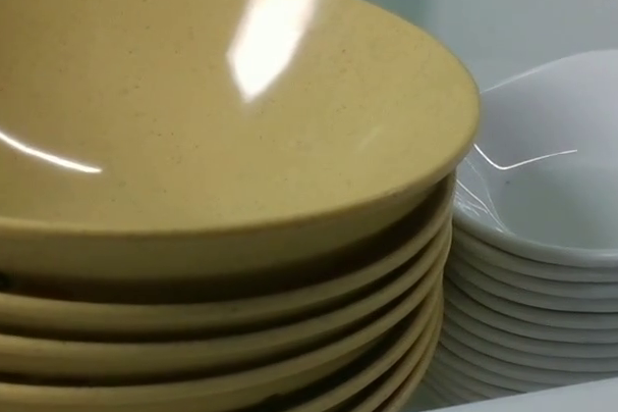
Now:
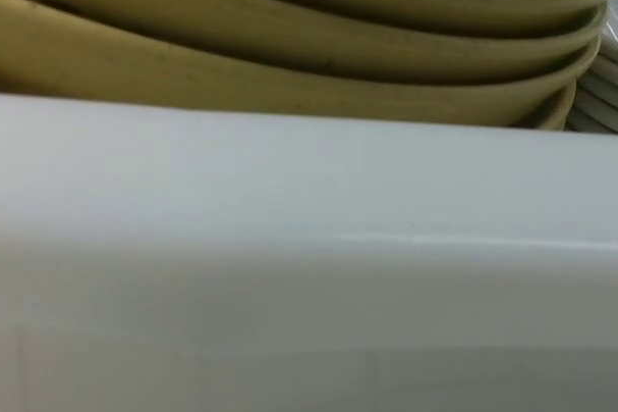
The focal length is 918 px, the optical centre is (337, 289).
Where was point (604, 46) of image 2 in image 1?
[461, 236]
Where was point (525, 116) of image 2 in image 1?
[400, 330]
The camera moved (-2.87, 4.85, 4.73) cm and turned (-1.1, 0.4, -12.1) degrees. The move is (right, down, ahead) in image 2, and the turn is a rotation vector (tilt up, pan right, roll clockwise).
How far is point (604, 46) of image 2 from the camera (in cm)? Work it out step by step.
Match in image 1: (461, 236)
Lens distortion: small
Corrected for the turn = (461, 236) rotated by (1.1, -0.4, 12.1) degrees = (465, 245)
Shift in y = 245 − 46 = 199 px
Pixels from centre = 245 − 289 = -44 px
Depth = (focal length × move down − pixels from centre × move ahead) / shift = (918 × 4.85 − (-44) × 4.73) / 199 = (4452.3 − (-208.12)) / 199 = 4660.42 / 199 = 23.4 cm
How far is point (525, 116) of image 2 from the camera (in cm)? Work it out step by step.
Match in image 1: (400, 330)
Lens distortion: small
Corrected for the turn = (400, 330) rotated by (1.1, -0.4, 12.1) degrees = (385, 324)
Shift in y = 324 − 116 = 208 px
Pixels from centre = 324 − 289 = 35 px
Depth = (focal length × move down − pixels from centre × move ahead) / shift = (918 × 4.85 − 35 × 4.73) / 208 = (4452.3 − 165.55) / 208 = 4286.75 / 208 = 20.6 cm
